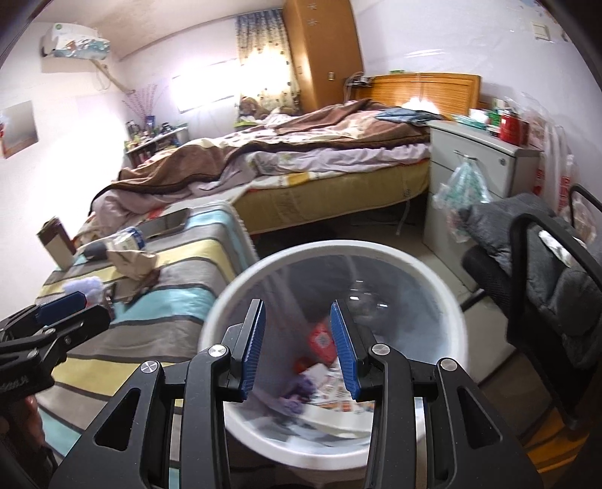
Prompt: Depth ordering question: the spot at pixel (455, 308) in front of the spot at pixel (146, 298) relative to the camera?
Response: yes

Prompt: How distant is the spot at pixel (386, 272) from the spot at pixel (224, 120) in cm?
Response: 288.2

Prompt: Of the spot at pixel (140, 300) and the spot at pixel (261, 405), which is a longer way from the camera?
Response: spot at pixel (140, 300)

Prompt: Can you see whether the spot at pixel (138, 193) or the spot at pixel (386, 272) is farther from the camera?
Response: spot at pixel (138, 193)

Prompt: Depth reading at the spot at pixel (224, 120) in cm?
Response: 244.3

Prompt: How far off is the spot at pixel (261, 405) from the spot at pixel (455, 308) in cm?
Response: 22.1

